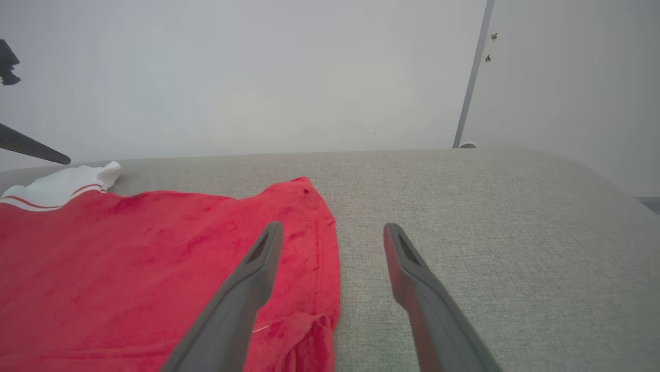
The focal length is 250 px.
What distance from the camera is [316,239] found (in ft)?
0.708

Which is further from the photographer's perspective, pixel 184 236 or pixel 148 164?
pixel 148 164

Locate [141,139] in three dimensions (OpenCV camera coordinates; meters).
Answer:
(-0.425, -0.109, 0.574)

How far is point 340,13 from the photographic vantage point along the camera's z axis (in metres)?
0.423

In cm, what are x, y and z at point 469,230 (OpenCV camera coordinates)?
(12.6, 3.9, 22.6)

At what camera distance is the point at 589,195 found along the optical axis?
0.864ft

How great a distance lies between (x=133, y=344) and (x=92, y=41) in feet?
1.903

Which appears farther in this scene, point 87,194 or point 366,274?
point 87,194

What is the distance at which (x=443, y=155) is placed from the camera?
0.350 meters

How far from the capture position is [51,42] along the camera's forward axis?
1.516ft

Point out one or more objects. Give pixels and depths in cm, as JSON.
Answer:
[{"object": "pale wall", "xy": [258, 78], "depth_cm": 49.0}]

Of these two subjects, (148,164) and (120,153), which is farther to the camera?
(120,153)

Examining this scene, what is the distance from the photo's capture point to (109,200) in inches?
10.78

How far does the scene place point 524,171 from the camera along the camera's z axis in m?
0.307

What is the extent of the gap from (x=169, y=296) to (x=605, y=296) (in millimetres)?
313

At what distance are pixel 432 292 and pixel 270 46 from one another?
19.49 inches

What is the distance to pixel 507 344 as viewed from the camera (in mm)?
152

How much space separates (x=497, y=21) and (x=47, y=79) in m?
0.914
